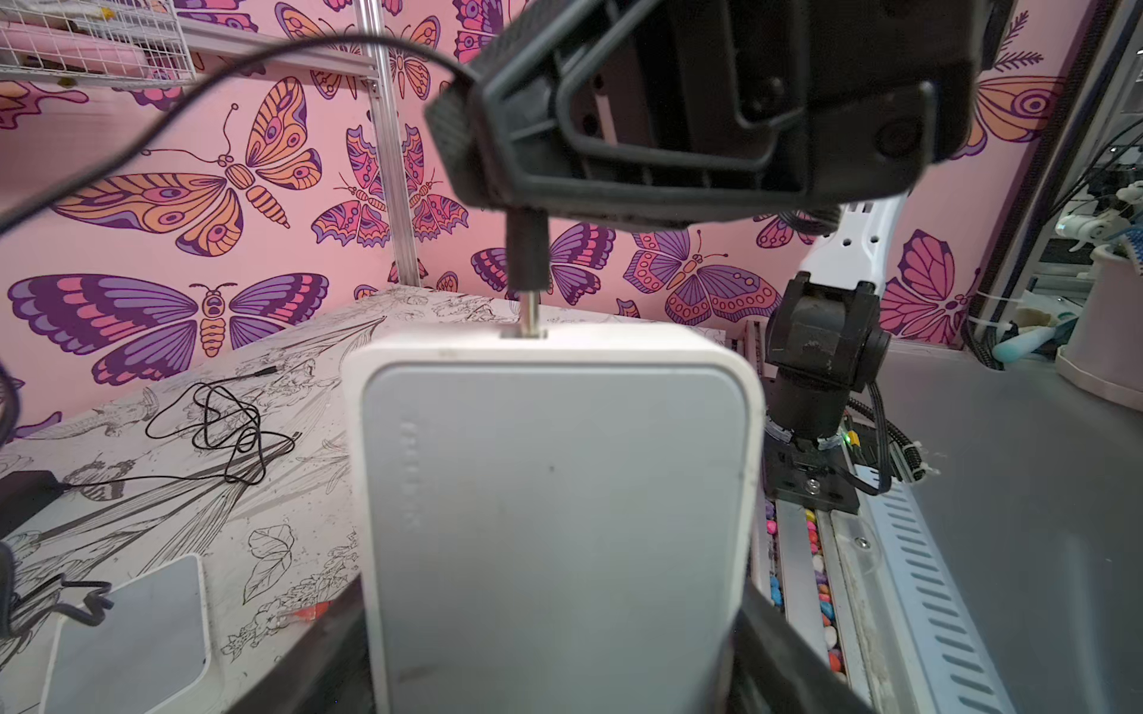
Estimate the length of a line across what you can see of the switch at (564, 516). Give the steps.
True size ≈ 6.7 cm
Edge pixels: (355, 516), (752, 516)
Apparent size = 752 − 355 = 397 px
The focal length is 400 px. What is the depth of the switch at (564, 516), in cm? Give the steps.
Depth = focal length × true size ÷ apparent size = 400 × 6.7 ÷ 397 = 6.8 cm
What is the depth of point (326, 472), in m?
0.389
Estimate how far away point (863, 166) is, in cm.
8.7
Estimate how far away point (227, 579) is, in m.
0.293
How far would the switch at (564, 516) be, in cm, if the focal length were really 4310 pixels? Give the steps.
Depth = focal length × true size ÷ apparent size = 4310 × 6.7 ÷ 397 = 72.7 cm
